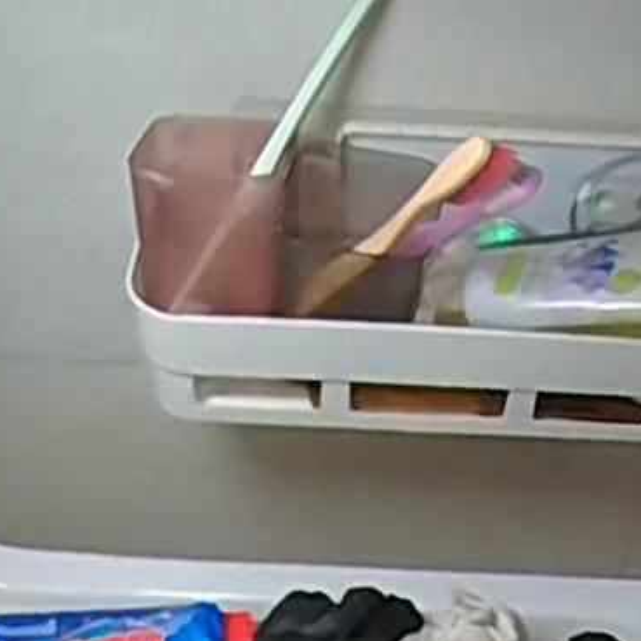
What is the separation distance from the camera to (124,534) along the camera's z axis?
0.775m

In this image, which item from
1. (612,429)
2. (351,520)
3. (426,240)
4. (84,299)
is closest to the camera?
(426,240)

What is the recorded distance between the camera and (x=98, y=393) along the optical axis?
2.361 feet

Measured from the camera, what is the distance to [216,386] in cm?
56.2

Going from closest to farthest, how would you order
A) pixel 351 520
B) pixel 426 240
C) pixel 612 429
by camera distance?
pixel 426 240
pixel 612 429
pixel 351 520

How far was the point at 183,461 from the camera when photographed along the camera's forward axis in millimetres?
747

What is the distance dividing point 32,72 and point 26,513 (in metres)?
0.288

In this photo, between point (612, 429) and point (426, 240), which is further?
point (612, 429)

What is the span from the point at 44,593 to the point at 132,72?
262 millimetres

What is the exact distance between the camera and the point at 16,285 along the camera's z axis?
67.7 cm

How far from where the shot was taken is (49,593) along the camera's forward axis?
2.138 ft

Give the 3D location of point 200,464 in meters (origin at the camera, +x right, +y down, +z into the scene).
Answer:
(-0.069, 0.084, 0.750)

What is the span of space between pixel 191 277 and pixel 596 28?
20.8 cm

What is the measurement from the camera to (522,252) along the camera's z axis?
552mm

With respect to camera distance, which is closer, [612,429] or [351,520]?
[612,429]

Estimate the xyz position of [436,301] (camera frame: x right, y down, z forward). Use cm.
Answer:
(5.1, -0.8, 55.9)

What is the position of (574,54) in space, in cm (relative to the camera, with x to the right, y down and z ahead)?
(11.5, -12.1, 58.3)

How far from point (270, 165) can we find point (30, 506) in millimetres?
320

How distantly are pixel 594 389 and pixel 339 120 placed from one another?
16.8 cm

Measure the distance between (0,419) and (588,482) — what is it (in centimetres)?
33.7

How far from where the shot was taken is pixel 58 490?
75.5 centimetres

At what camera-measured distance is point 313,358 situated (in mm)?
538

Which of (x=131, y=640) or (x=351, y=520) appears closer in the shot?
(x=131, y=640)
